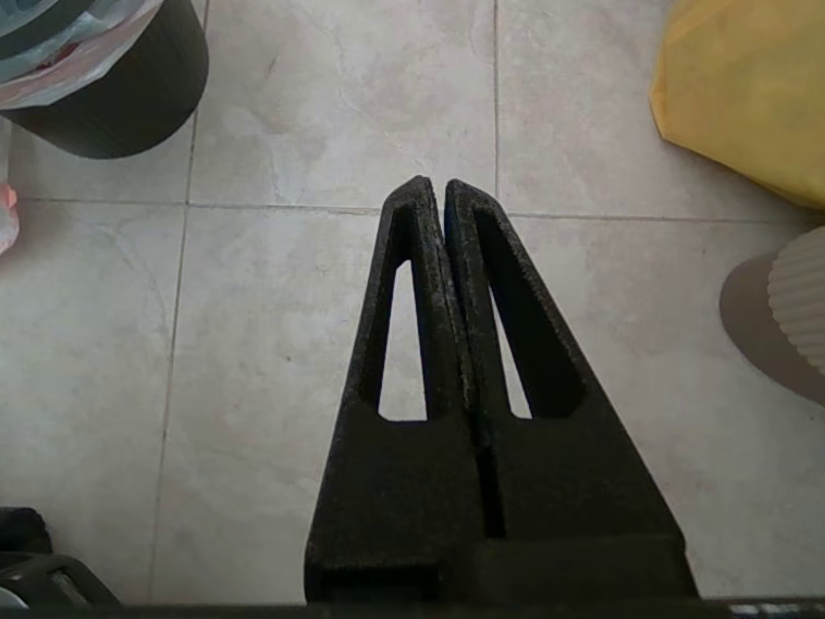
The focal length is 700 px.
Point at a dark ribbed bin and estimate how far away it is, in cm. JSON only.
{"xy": [135, 106], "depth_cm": 61.2}
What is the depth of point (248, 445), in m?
0.64
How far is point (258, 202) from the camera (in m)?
0.70
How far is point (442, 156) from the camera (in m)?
0.70
